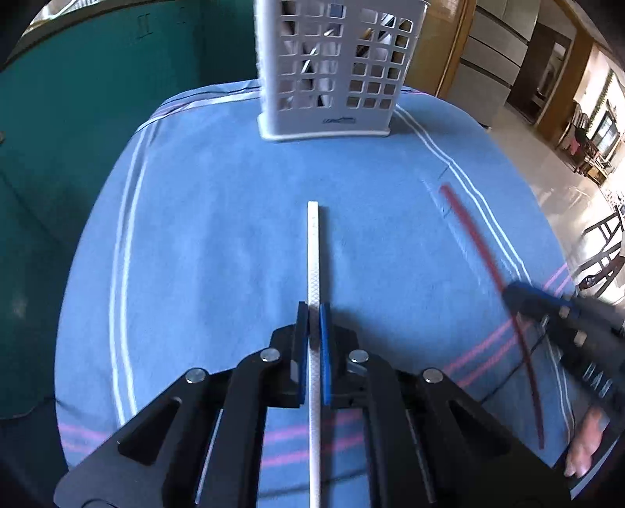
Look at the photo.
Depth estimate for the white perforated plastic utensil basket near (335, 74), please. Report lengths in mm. 163 mm
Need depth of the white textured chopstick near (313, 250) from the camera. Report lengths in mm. 151 mm
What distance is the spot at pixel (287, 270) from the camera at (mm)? 145 mm
